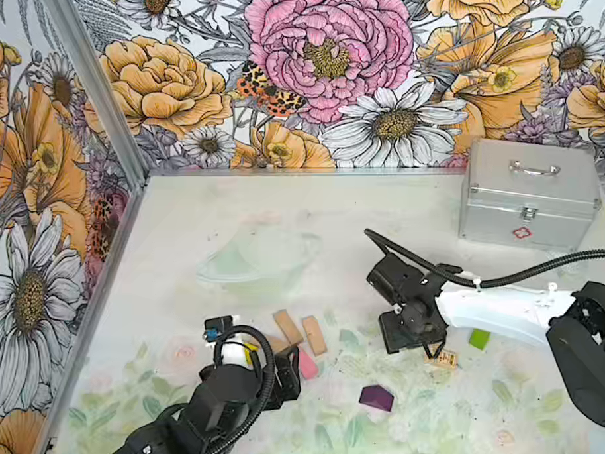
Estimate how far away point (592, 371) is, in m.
0.495
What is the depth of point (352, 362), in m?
0.927
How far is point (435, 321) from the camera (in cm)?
69.7
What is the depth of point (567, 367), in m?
0.518
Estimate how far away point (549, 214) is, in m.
1.016
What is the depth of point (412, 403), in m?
0.884
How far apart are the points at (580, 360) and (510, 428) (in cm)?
41.7
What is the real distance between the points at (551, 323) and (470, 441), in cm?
41.3
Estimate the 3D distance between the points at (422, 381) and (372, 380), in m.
0.090
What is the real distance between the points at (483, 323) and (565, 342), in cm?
14.5
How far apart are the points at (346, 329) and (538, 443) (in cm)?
38.2
